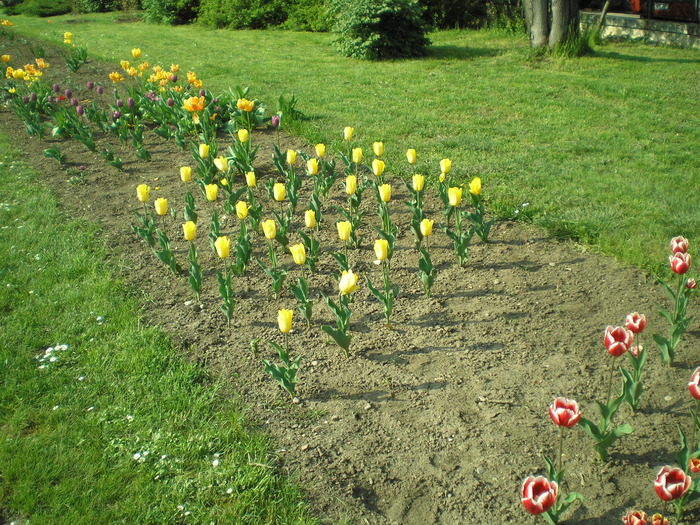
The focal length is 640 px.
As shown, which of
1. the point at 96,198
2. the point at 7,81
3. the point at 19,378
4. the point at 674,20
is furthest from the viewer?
the point at 674,20

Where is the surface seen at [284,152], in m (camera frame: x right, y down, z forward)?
(-0.64, -1.08, 6.25)

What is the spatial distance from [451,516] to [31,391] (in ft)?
7.06

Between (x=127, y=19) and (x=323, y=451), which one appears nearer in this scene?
(x=323, y=451)

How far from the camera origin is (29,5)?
25.8 metres

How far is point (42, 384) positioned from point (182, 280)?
1208mm

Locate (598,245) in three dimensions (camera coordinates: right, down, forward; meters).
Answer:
(1.67, -0.11, 4.27)

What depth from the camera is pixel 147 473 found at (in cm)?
270

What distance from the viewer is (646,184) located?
17.2 ft

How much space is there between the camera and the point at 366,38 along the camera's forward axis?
11219 mm

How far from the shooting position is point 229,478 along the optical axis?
2.67 m

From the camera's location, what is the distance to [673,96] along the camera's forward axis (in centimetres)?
786

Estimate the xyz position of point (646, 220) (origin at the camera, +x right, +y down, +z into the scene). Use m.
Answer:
(2.15, -0.30, 4.61)

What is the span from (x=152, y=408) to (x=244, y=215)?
54.6 inches

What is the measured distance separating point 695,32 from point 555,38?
8.20 feet

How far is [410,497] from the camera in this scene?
253 cm

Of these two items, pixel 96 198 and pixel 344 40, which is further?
pixel 344 40

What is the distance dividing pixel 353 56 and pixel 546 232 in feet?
26.1

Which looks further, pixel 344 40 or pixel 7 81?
pixel 344 40

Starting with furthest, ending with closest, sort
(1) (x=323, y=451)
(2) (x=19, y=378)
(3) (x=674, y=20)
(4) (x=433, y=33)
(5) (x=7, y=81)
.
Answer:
1. (4) (x=433, y=33)
2. (3) (x=674, y=20)
3. (5) (x=7, y=81)
4. (2) (x=19, y=378)
5. (1) (x=323, y=451)

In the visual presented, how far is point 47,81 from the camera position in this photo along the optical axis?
10.2 m

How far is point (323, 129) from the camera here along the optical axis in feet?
23.3

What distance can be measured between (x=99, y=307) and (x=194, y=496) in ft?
5.67
